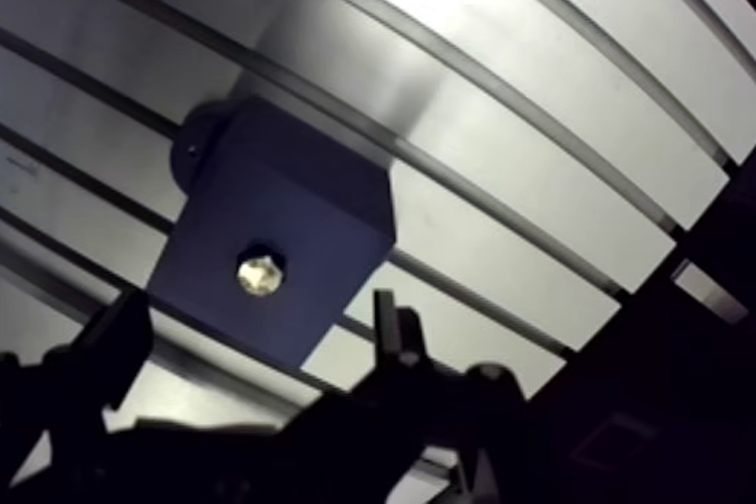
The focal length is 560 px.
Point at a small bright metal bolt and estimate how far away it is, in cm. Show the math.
Position in the image: (259, 272)
Edges: (237, 274), (284, 274)
Apparent size = 284 - 237 = 47 px
Actual size ≈ 1.8 cm
Depth = focal length * actual size / apparent size = 560 * 1.8 / 47 = 21.4 cm
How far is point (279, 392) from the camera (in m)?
0.340
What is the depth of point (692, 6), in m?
0.224
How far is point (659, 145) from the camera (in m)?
0.256
